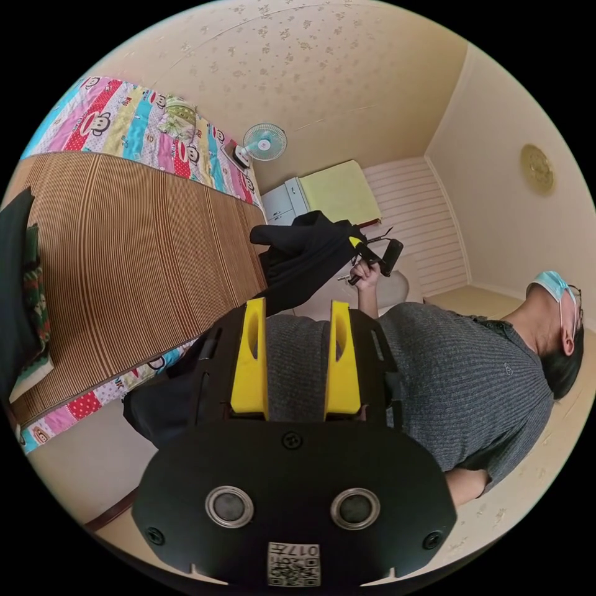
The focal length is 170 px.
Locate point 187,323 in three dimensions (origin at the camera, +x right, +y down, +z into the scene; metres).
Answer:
(-0.399, 0.068, 0.529)

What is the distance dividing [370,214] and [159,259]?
2310mm

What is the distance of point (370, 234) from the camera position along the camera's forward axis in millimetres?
2226

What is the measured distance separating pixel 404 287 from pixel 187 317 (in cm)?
255.8

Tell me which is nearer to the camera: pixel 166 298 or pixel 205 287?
pixel 166 298

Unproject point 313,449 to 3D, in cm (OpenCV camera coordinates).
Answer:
(0.4, 4.5, 4.3)

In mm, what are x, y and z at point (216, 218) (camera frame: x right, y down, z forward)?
(-442, -446, 785)

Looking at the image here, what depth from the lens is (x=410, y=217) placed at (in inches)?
79.48

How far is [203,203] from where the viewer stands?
70.3 cm

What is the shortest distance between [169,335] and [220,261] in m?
0.44

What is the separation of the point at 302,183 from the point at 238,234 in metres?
1.75

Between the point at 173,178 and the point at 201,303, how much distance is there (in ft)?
1.93

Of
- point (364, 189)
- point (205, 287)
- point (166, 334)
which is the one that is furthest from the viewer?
point (364, 189)

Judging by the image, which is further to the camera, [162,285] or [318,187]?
[318,187]

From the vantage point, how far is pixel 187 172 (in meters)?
0.59

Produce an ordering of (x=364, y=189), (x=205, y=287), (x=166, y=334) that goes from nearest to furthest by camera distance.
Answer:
(x=166, y=334), (x=205, y=287), (x=364, y=189)

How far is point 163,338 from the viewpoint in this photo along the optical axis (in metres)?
0.43

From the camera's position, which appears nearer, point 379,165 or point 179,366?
point 179,366

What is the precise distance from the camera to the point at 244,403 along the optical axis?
6.2 centimetres

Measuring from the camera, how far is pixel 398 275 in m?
2.25

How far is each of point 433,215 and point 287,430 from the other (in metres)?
2.99

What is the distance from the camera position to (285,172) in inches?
75.37

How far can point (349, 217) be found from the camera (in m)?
2.08
